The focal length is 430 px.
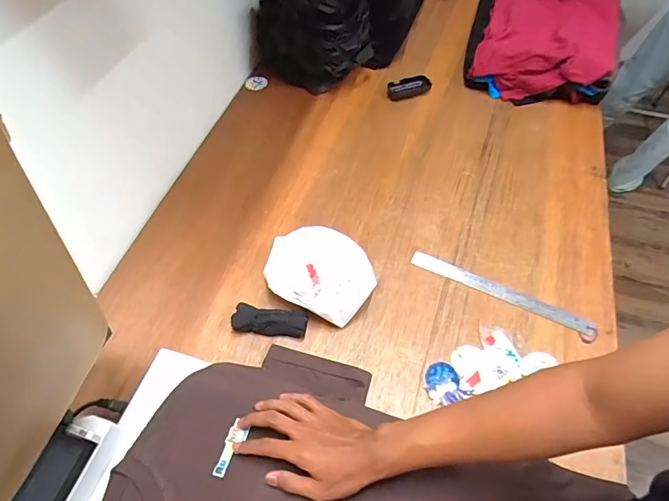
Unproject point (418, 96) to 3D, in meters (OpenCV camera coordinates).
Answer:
(0.212, -0.389, 1.095)

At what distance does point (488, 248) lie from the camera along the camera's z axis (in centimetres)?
84.2

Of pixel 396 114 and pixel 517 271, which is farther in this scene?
pixel 396 114

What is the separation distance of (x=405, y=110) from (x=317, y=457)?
852mm

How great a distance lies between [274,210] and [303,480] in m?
0.526

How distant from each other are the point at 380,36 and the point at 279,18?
256mm

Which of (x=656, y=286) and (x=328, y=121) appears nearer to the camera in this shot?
(x=328, y=121)

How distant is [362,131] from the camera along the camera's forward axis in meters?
1.042

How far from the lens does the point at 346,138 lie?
103.1 cm

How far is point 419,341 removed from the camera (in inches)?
29.11

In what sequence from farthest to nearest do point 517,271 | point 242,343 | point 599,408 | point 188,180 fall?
point 188,180
point 517,271
point 242,343
point 599,408

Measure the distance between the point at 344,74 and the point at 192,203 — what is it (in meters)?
0.501

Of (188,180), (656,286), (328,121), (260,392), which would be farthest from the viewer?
(656,286)

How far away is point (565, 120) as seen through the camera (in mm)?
1085

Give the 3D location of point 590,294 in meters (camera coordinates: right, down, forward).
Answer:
(0.469, 0.081, 0.795)

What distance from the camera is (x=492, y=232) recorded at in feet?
2.836

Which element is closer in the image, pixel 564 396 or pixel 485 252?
pixel 564 396

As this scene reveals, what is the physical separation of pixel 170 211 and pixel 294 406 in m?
0.548

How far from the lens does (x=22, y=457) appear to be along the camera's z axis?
50.2cm

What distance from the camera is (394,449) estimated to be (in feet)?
1.582

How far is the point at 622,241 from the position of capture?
1864 millimetres

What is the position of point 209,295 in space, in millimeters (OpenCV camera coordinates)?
(-229, 82, 793)

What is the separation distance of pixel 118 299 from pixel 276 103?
0.595m
